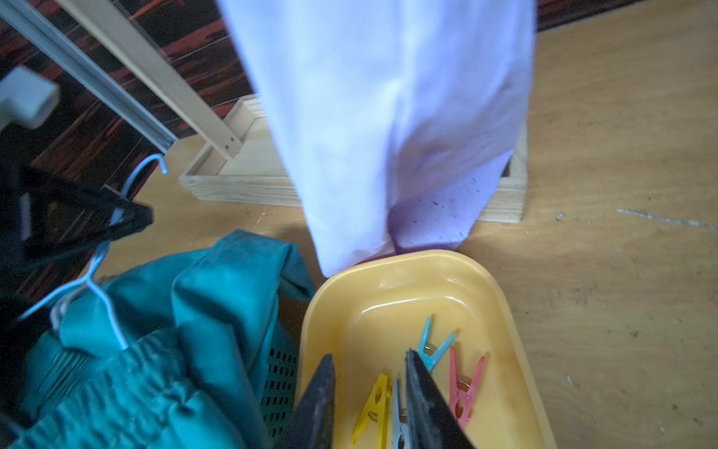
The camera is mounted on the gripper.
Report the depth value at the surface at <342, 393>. The depth is 9.1 inches.
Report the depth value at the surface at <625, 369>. The depth is 7.2 inches.
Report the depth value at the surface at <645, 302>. The depth is 7.8 inches.
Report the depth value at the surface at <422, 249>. The depth is 10.6 inches.
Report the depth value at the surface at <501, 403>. The depth is 7.5 inches.
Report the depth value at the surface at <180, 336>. The depth is 5.9 inches.
